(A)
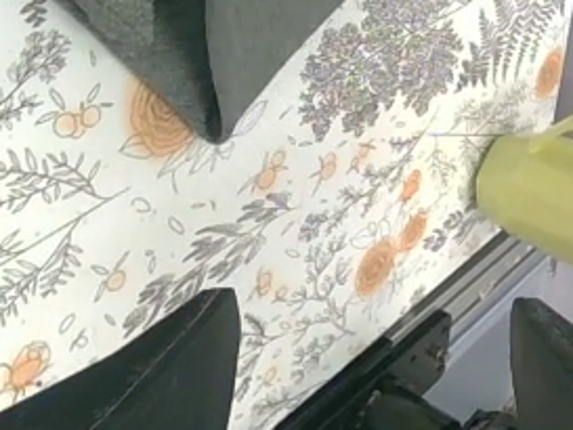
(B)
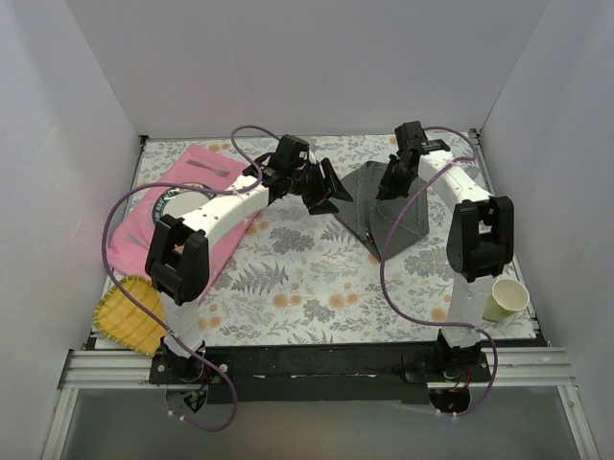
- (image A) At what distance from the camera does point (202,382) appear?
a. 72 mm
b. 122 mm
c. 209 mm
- b
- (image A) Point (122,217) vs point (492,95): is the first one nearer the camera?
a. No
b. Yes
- b
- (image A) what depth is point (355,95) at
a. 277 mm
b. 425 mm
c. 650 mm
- b
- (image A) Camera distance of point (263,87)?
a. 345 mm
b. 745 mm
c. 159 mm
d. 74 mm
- a
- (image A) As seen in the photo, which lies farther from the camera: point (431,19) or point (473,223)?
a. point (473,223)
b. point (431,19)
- a
